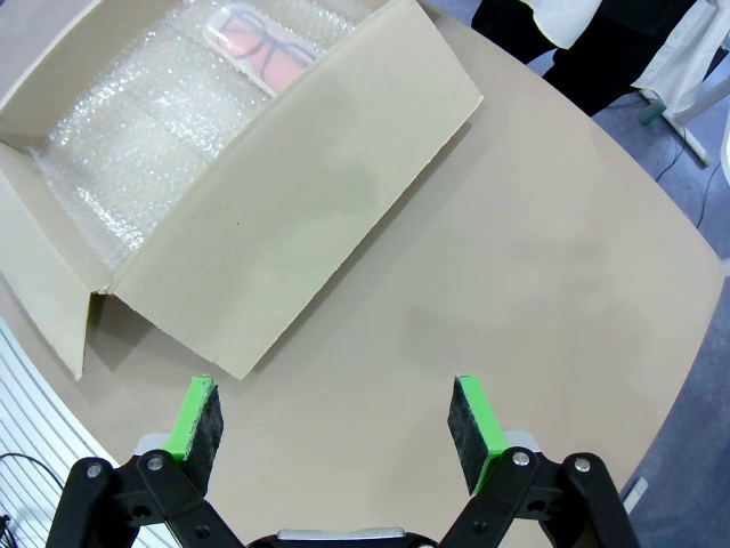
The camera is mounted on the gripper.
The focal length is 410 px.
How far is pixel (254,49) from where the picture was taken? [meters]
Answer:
0.350m
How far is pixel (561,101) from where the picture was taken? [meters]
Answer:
0.389m
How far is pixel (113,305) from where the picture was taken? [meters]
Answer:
0.343m
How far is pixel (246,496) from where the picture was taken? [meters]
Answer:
0.328m
